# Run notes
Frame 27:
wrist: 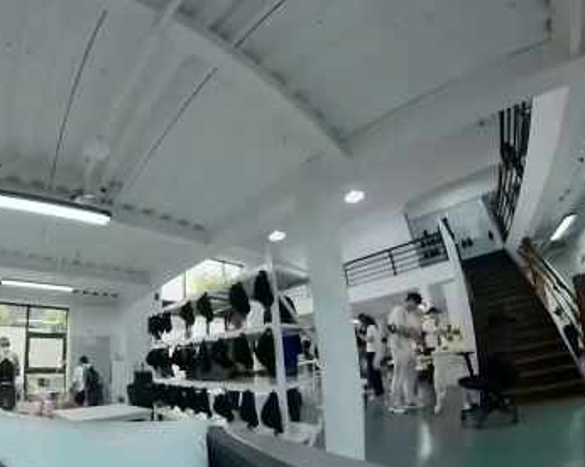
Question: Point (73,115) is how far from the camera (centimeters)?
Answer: The camera is 136 cm from point (73,115).

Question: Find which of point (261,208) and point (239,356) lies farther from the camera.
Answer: Point (261,208) is the more distant one.

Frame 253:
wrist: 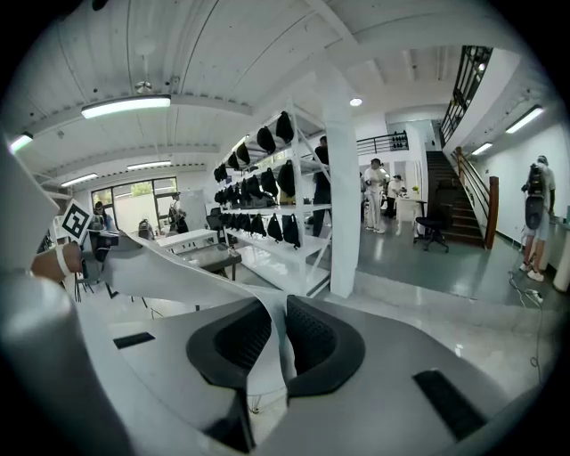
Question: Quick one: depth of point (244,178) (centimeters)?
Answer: Maybe 151 cm.

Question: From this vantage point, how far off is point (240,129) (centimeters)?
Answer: About 237 cm from the camera.

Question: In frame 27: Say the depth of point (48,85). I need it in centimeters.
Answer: Maybe 111 cm.

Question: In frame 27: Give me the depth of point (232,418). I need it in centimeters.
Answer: 155 cm.

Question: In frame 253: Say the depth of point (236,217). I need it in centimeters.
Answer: 190 cm from the camera.

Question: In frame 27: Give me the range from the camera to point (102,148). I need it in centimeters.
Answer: It's roughly 138 cm from the lens.

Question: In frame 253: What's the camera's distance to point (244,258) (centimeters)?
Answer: About 242 cm from the camera.

